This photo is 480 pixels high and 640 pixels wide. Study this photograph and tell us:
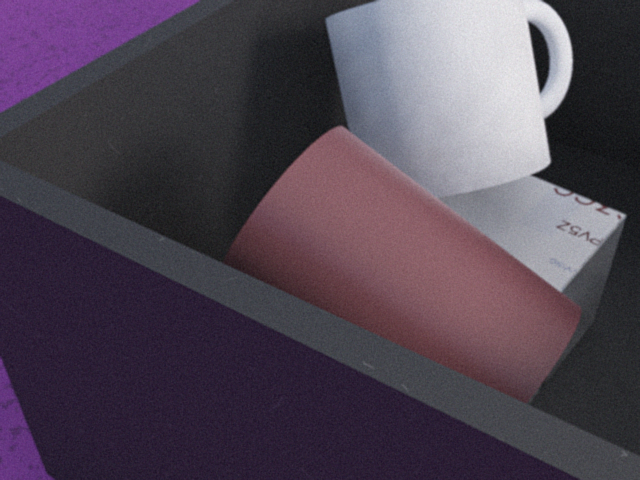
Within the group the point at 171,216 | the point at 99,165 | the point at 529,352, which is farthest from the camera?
the point at 171,216

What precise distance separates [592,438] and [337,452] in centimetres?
6.7

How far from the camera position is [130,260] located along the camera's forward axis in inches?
8.31

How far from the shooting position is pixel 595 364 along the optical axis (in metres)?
0.400

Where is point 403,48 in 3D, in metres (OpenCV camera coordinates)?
(0.032, -0.074, 0.311)

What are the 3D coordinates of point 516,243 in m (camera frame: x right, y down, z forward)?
(0.087, 0.002, 0.359)

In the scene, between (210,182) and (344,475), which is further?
(210,182)

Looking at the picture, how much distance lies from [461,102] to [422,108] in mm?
15

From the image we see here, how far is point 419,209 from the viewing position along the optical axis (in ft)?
0.829

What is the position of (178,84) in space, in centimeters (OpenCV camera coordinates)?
(-5.6, -6.2, 32.0)

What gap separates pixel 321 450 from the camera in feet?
0.693

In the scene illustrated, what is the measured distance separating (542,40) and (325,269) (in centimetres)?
33.3

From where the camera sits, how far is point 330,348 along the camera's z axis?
0.613 feet

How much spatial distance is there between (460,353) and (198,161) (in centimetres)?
16.2

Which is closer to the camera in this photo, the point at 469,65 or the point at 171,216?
the point at 469,65

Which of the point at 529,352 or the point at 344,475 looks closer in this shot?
the point at 344,475

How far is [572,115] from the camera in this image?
1.742 feet

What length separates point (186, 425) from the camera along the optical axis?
0.249 m

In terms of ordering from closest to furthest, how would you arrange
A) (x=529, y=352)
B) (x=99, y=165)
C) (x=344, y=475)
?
1. (x=344, y=475)
2. (x=529, y=352)
3. (x=99, y=165)

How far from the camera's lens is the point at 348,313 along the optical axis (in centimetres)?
24.3

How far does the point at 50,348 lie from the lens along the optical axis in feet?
0.901

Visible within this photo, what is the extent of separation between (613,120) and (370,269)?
1.103ft

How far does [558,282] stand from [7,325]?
0.715ft
